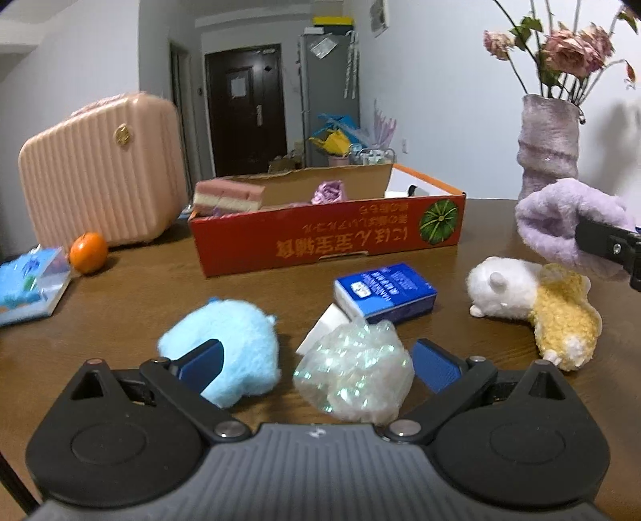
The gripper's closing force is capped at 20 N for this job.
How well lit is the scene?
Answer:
Fairly bright, with soft indoor light.
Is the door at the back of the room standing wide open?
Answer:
No, it looks closed.
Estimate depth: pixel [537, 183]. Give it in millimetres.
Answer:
444
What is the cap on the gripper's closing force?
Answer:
20 N
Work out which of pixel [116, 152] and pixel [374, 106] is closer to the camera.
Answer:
pixel [116, 152]
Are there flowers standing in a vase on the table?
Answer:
Yes, there are pinkish flowers in a vase on the right side.
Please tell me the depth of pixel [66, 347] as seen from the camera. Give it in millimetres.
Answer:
214
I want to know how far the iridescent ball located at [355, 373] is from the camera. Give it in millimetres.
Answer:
145
